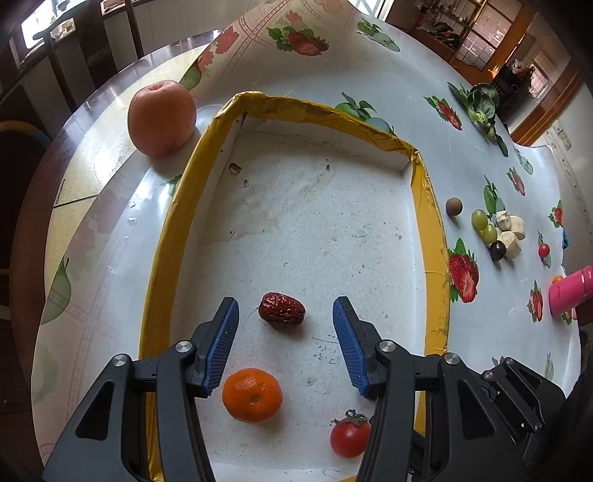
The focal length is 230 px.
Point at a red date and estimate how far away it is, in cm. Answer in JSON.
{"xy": [282, 309], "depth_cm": 13.6}
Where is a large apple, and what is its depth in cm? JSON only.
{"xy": [162, 118], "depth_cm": 14.8}
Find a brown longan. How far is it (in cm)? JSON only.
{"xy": [453, 207], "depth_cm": 20.5}
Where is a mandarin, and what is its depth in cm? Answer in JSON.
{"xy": [252, 395], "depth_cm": 10.3}
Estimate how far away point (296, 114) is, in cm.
18.2
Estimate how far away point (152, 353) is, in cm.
9.6
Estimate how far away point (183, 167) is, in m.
0.184
